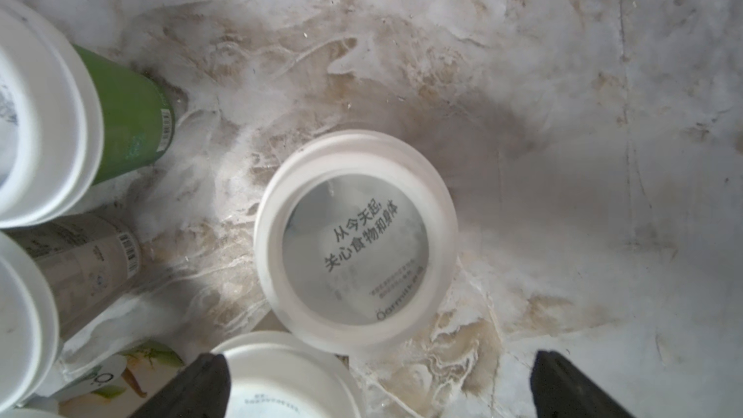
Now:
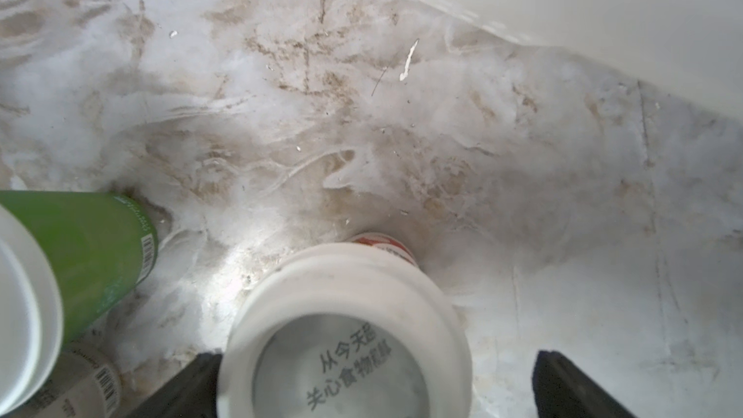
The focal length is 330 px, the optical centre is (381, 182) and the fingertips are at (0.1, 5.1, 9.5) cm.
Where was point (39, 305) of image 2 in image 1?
[89, 113]
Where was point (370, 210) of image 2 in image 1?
[370, 96]
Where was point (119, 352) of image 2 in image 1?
[139, 223]
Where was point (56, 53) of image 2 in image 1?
out of view
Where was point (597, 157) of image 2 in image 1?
[578, 51]
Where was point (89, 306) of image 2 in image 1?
[120, 147]
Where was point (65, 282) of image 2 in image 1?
[105, 107]
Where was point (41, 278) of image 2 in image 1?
[88, 94]
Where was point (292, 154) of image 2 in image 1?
[300, 40]
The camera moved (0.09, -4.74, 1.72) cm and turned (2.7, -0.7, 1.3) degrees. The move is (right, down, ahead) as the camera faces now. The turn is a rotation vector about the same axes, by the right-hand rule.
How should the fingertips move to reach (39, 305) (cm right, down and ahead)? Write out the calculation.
Same point in image 1: (89, 113)
Lens distortion: small
With the camera's turn undone = (89, 113) rotated by (-2.7, 0.7, -1.3) degrees = (97, 136)
Disparity in y = 136 − 305 = -169 px
Pixels from centre = 136 − 182 = -46 px
Depth = (focal length × move down − pixels from centre × move ahead) ÷ disparity = (330 × (-4.74) − (-46) × 1.72) ÷ (-169) = (-1564.2 − (-79.12)) ÷ (-169) = -1485.08 ÷ (-169) = 8.8 cm
Right of the camera ≈ -9.1 cm
Down from the camera ≈ 3.1 cm
From the fingertips = (right, down, depth) − fingertips = (-9.1, 3.1, 8.8) − (0.1, 5.1, 9.5) = (-9.2, -2.0, -0.7) cm
Would closing now pinch that exact spot? no
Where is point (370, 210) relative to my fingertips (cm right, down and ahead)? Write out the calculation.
Same point in image 1: (370, 96)
Lens distortion: small, but non-square pixels can throw off triangulation
Depth ≈ 16.1 cm
Right of the camera = (x − centre x) × depth ÷ focal length = (370 − 381) × 16.1 ÷ 330 = -0.5 cm
Down from the camera = (y − centre y) × depth ÷ focal length = (210 − 182) × 16.1 ÷ 330 = 1.4 cm
From the fingertips = (right, down, depth) − fingertips = (-0.5, 1.4, 16.1) − (0.1, 5.1, 9.5) = (-0.6, -3.7, 6.6) cm
Would closing now pinch that exact spot? no
